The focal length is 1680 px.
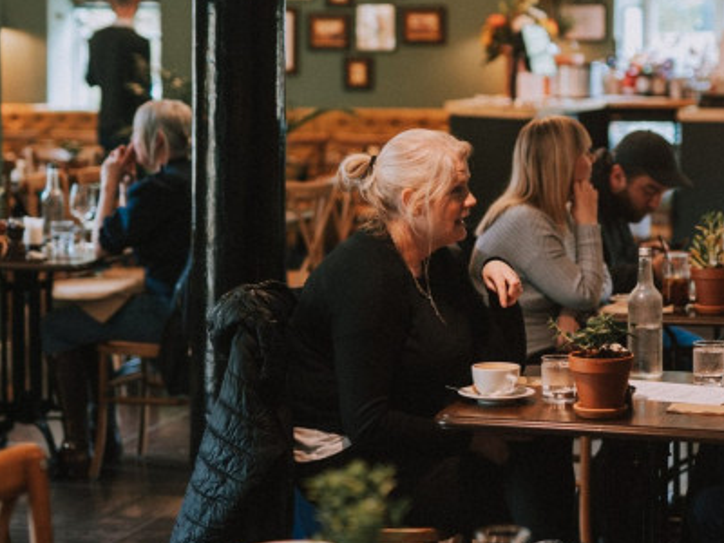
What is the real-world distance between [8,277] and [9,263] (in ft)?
2.36

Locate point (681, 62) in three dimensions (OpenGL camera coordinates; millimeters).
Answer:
(2827, 1849, -14756)

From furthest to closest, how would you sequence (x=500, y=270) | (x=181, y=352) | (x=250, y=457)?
(x=181, y=352), (x=500, y=270), (x=250, y=457)

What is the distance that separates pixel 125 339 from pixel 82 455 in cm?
45

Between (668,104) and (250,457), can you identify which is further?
(668,104)

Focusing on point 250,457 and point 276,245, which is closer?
point 250,457

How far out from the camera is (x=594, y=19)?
13.9 meters

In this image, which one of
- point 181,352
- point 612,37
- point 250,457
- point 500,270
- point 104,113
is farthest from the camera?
point 612,37

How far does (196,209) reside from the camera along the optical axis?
438 centimetres

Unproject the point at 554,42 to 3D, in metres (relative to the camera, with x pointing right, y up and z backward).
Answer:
(1.54, 1.82, -13.31)

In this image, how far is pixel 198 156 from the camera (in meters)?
4.35

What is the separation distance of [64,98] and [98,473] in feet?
32.2

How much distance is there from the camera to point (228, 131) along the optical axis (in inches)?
169

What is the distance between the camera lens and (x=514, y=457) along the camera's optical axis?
3759mm

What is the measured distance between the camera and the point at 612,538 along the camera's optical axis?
3971mm

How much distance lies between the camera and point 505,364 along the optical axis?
3.55m

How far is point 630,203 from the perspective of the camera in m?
5.67

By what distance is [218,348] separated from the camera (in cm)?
349

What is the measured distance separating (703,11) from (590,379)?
487 inches

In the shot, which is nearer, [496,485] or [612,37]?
[496,485]

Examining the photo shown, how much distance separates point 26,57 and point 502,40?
5285mm

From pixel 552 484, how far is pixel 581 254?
3.89 ft

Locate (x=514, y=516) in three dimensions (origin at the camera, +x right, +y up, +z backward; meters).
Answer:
(0.34, -0.55, -3.76)
